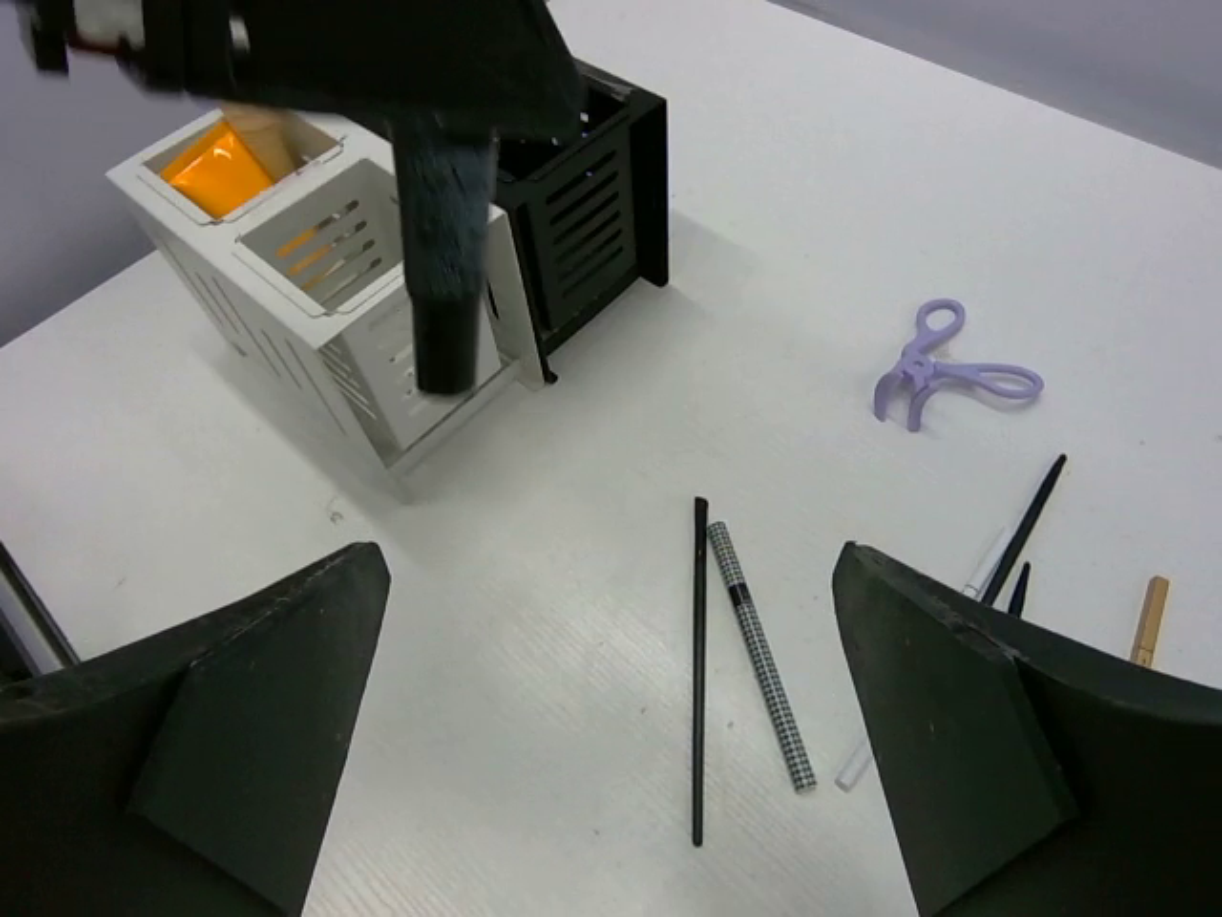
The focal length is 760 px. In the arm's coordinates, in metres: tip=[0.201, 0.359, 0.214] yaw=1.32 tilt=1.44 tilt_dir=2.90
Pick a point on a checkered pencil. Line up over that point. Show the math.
Checkered pencil: at (762, 660)
Going straight down, the gripper lands at: (649, 770)
Offset right in the image ≈ 0.053 m
Offset up in the image ≈ 0.044 m
Image right, in the arm's axes = (cos(yaw), sin(yaw)) = (cos(1.32), sin(1.32)) = (0.248, 0.969)
Image up, in the arm's axes = (-sin(yaw), cos(yaw)) = (-0.969, 0.248)
Move = offset right * image right + offset up * image up = 0.053 * (0.248, 0.969) + 0.044 * (-0.969, 0.248) = (-0.029, 0.062) m
New position = tip + move = (0.201, 0.359) + (-0.029, 0.062) = (0.172, 0.421) m
Length of the move = sqrt((-0.029)^2 + 0.062^2) = 0.068 m
Lined up to begin with (within 0.02 m)? 0.068 >= 0.02, so no
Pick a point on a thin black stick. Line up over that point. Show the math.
Thin black stick: at (697, 669)
Going straight down, the gripper lands at: (649, 770)
Offset right in the image ≈ 0.023 m
Offset up in the image ≈ 0.042 m
Image right, in the arm's axes = (cos(yaw), sin(yaw)) = (cos(1.32), sin(1.32)) = (0.248, 0.969)
Image up, in the arm's axes = (-sin(yaw), cos(yaw)) = (-0.969, 0.248)
Move = offset right * image right + offset up * image up = 0.023 * (0.248, 0.969) + 0.042 * (-0.969, 0.248) = (-0.035, 0.033) m
New position = tip + move = (0.201, 0.359) + (-0.035, 0.033) = (0.166, 0.392) m
Length of the move = sqrt((-0.035)^2 + 0.033^2) = 0.048 m
Lined up to begin with (within 0.02 m)? 0.048 >= 0.02, so no
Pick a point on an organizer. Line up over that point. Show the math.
Organizer: at (344, 392)
Going straight down, the gripper lands at: (649, 770)
Offset right in the image ≈ -0.132 m
Offset up in the image ≈ 0.149 m
Image right, in the arm's axes = (cos(yaw), sin(yaw)) = (cos(1.32), sin(1.32)) = (0.248, 0.969)
Image up, in the arm's axes = (-sin(yaw), cos(yaw)) = (-0.969, 0.248)
Move = offset right * image right + offset up * image up = -0.132 * (0.248, 0.969) + 0.149 * (-0.969, 0.248) = (-0.177, -0.091) m
New position = tip + move = (0.201, 0.359) + (-0.177, -0.091) = (0.024, 0.268) m
Length of the move = sqrt((-0.177)^2 + (-0.091)^2) = 0.199 m
Lined up to begin with (within 0.02 m)? 0.199 >= 0.02, so no
